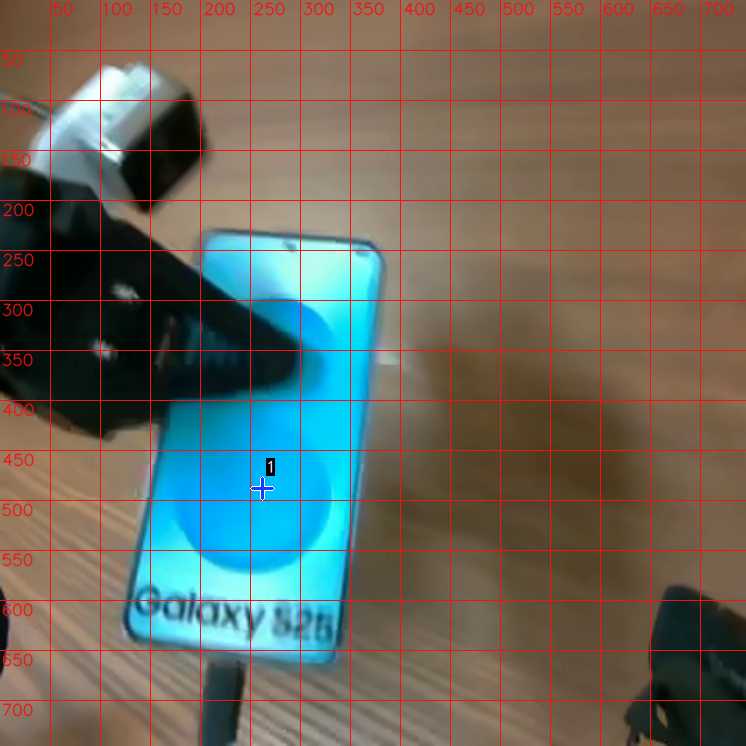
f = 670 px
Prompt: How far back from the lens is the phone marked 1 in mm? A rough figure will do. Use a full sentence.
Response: The z-distance from the camera to the phone marked 1 is 217 mm.

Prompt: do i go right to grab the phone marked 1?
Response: No

